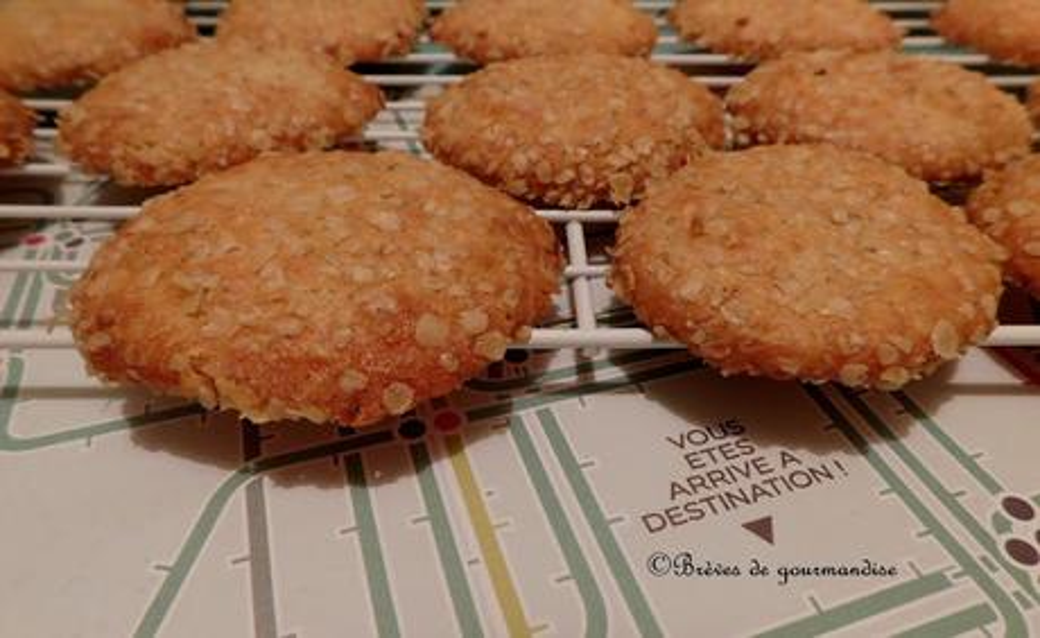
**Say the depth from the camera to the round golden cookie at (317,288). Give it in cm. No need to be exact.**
about 21 centimeters

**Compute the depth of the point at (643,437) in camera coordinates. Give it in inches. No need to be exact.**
about 9 inches

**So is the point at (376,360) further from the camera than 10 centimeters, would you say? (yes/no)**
yes

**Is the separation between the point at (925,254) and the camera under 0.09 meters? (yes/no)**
no

